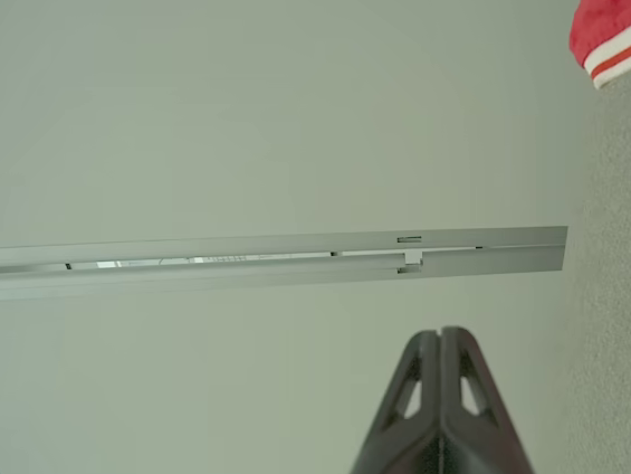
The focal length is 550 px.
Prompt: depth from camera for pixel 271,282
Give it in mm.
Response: 839

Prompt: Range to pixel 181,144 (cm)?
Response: 77.8

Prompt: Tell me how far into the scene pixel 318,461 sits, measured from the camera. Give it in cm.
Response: 98.6

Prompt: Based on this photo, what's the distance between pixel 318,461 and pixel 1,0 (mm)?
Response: 812

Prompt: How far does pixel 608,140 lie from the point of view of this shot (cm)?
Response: 31.8

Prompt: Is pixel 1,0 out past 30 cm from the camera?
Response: Yes.

